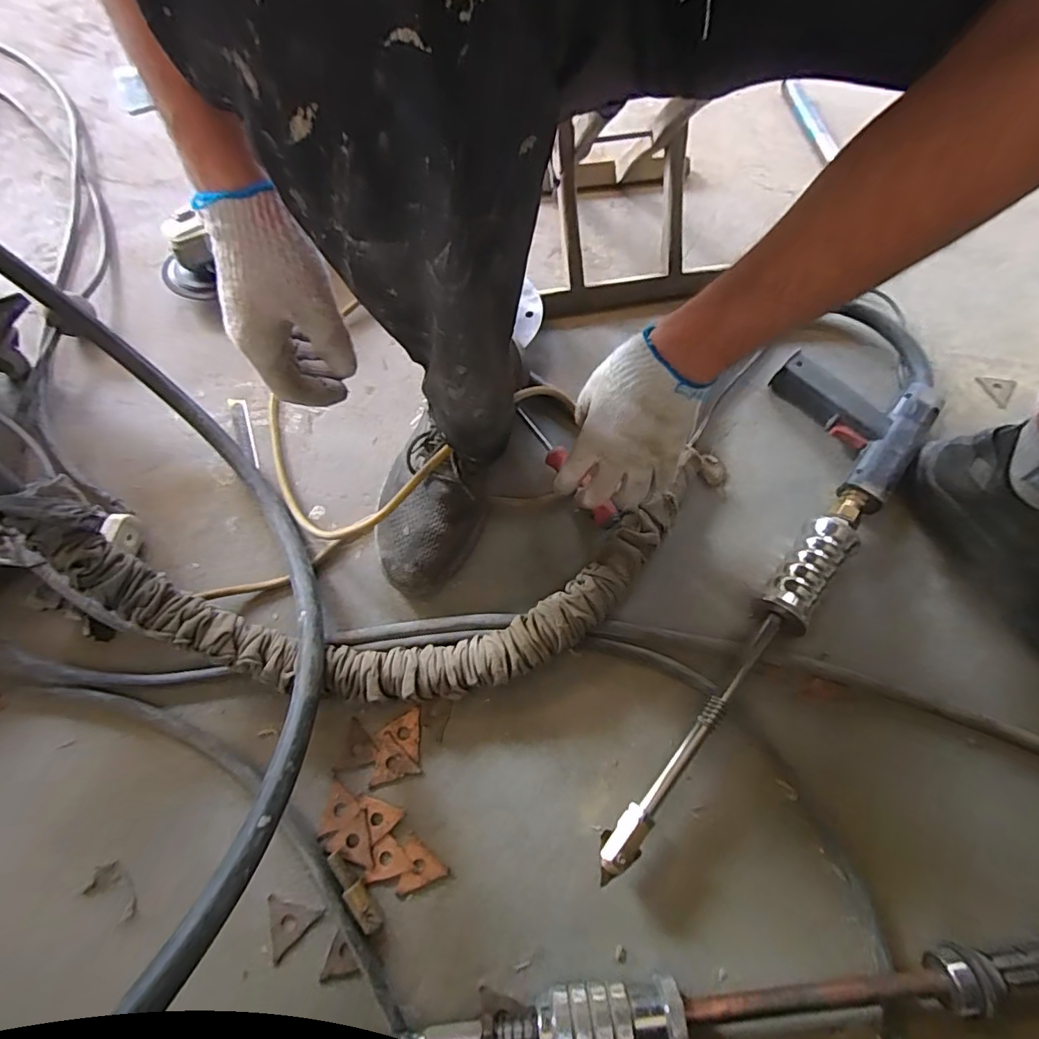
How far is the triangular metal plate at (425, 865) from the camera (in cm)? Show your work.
Edge pixels: (407, 833), (407, 896)
True size: about 4.8 cm
Size in pixels = 896 - 833 = 63 px
Focal length: about 530 px
Depth = focal length * true size / size in pixels = 530 * 4.8 / 63 = 40.4 cm
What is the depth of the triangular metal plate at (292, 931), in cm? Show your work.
Edge pixels: (275, 894), (275, 965)
True size: about 5.2 cm
Size in pixels = 965 - 894 = 71 px
Depth = focal length * true size / size in pixels = 530 * 5.2 / 71 = 38.8 cm
